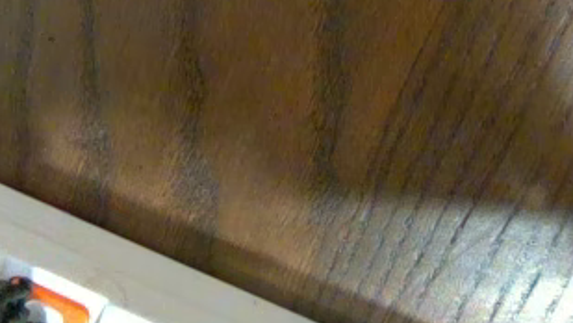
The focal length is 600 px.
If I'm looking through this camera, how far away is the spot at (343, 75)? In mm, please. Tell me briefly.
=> About 99mm from the camera.
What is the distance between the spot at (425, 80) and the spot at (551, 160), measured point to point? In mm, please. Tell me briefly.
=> Looks like 25mm.
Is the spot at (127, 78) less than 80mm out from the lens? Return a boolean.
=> false
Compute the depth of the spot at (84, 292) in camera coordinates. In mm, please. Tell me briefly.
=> Close to 105mm.
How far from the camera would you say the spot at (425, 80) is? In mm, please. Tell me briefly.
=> The depth is 97mm.
